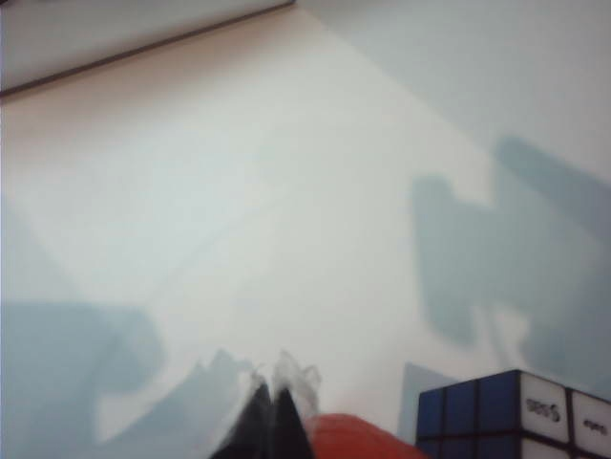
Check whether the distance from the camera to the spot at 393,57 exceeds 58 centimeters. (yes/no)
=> No
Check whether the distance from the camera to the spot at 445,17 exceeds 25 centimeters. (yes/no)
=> Yes
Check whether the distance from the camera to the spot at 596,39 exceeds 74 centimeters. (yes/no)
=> No
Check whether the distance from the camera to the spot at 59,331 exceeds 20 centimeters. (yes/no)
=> No
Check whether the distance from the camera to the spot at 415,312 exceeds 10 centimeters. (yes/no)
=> Yes
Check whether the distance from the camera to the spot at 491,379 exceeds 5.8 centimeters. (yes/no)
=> Yes
